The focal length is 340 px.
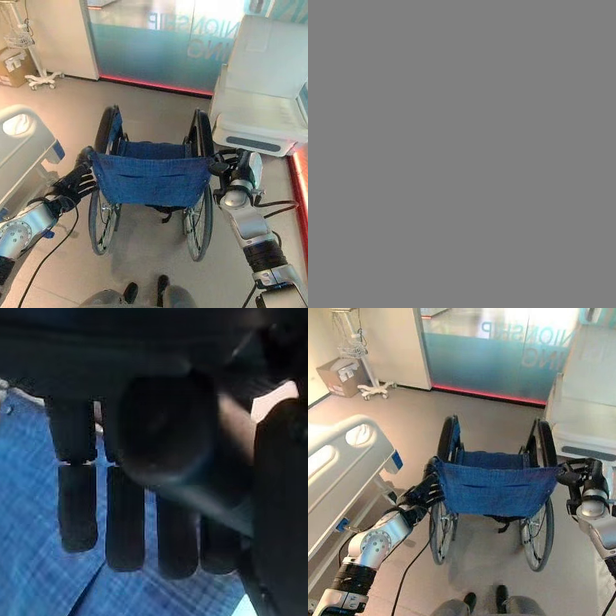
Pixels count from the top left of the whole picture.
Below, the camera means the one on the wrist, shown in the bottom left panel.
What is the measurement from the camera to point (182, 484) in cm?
6.8

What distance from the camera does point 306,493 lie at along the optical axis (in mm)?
61

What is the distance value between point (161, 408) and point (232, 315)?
0.02 metres

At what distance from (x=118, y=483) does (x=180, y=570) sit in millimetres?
41

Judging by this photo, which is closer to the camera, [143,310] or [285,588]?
[143,310]

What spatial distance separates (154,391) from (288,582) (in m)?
0.05

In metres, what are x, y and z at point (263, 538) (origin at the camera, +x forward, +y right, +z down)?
(0.074, 0.025, 0.017)

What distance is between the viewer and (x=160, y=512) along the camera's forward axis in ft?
0.41

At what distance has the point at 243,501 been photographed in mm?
75

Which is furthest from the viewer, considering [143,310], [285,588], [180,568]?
[180,568]

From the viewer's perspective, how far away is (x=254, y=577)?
0.09 m

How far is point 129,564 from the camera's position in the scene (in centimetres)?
12.7

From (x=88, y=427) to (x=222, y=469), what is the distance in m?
0.07

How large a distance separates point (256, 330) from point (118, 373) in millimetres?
26

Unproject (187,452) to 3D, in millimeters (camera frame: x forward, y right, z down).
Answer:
(66, 7, -2)

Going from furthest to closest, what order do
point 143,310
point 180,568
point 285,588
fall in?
1. point 180,568
2. point 285,588
3. point 143,310

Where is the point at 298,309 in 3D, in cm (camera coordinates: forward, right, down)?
(5.2, 2.1, -2.1)

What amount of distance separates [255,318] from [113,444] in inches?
1.39

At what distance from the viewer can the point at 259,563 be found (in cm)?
7.9

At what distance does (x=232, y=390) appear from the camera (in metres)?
0.08

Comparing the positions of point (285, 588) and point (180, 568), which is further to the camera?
point (180, 568)

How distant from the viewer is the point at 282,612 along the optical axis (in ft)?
0.24
